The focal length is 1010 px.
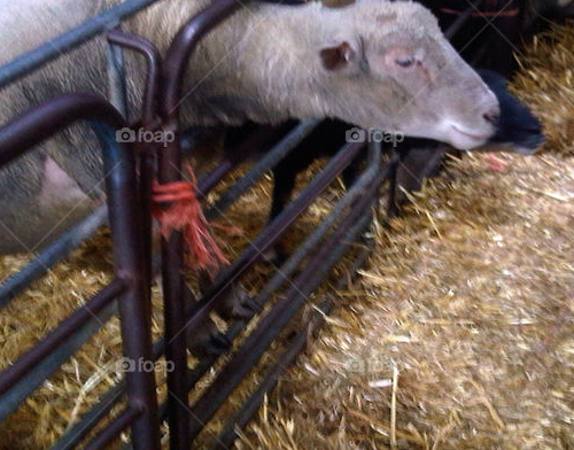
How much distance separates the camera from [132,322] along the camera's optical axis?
221 cm

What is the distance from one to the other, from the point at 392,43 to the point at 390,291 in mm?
870

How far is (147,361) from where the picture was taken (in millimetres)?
2265

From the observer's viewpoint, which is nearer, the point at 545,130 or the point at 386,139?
the point at 386,139

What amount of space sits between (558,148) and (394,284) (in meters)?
1.42

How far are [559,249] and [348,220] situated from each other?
79 centimetres

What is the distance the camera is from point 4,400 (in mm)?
2034

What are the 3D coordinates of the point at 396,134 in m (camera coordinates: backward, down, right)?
(-3.53, -0.32, 0.38)

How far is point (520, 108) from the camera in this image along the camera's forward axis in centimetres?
354

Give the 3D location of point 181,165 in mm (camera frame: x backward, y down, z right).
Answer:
(-2380, -138, -243)

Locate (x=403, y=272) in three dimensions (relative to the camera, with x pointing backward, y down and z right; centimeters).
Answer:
(-355, 17, 41)

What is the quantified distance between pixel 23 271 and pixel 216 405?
3.08 feet

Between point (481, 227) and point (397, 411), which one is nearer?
point (397, 411)

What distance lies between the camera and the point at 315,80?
3044mm

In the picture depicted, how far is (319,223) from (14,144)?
2.08 meters

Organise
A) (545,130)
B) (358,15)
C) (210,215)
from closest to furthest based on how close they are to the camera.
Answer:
(210,215) → (358,15) → (545,130)

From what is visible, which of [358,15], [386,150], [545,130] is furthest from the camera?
[545,130]

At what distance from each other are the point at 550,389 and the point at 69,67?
168cm

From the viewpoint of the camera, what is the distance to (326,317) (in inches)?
131

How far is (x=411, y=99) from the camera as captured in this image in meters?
3.18

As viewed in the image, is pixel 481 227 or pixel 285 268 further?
pixel 481 227

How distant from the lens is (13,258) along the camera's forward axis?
389 centimetres

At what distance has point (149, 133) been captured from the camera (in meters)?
2.10
